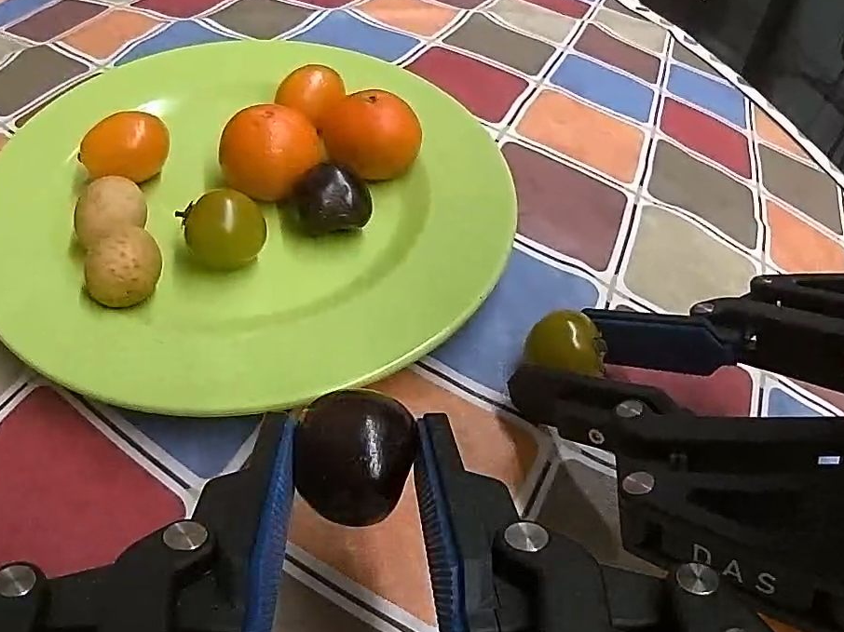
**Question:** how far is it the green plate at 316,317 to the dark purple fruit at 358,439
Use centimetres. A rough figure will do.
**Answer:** 7 cm

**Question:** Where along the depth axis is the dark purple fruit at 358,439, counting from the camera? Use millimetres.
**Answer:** 109 mm

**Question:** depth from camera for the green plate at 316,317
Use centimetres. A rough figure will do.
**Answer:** 18 cm

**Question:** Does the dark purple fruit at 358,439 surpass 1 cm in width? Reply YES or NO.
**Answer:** YES

